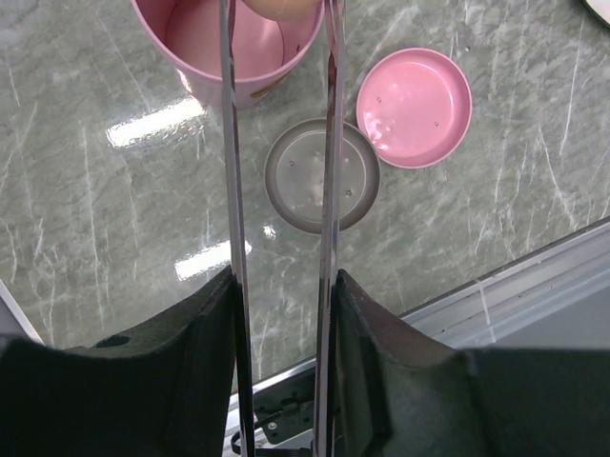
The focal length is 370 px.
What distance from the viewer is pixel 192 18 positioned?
1.069 ft

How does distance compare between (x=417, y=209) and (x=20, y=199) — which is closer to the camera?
(x=20, y=199)

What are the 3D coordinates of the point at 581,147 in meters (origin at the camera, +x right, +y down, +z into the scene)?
(0.334, -0.101, 0.443)

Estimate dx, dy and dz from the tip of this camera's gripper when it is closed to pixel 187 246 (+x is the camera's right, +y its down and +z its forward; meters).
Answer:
(-0.111, -0.002, 0.225)

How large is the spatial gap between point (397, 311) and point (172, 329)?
39.2 centimetres

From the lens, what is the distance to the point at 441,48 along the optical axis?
1.254 ft

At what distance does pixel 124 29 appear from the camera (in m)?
0.322

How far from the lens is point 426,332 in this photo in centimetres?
45.7

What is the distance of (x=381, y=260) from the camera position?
0.422m

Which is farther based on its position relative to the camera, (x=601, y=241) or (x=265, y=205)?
(x=601, y=241)

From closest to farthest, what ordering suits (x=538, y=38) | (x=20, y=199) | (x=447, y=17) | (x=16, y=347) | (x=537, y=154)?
(x=16, y=347) < (x=20, y=199) < (x=447, y=17) < (x=538, y=38) < (x=537, y=154)

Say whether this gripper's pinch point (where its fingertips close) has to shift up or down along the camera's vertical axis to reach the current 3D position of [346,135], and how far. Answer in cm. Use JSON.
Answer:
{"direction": "up", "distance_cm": 11.1}

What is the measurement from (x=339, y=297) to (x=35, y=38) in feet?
1.165

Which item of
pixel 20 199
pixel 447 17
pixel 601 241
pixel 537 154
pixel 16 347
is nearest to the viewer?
pixel 16 347

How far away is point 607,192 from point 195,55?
0.511 meters

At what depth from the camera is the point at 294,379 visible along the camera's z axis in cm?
43.0

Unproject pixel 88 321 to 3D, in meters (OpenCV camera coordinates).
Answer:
(-0.217, 0.091, 0.372)

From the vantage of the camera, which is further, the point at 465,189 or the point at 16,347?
the point at 465,189

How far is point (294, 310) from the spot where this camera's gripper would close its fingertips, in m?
0.275

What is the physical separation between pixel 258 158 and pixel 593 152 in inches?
15.92

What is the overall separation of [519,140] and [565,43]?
0.372 ft

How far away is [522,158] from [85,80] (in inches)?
18.16

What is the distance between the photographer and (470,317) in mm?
464

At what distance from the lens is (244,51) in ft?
1.130

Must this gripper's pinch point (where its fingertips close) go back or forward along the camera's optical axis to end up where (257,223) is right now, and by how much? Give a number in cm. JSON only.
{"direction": "forward", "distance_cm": 23.5}

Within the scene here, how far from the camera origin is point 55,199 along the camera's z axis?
1.118 feet

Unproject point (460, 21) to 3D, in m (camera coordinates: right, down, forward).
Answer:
(0.162, -0.216, 0.380)
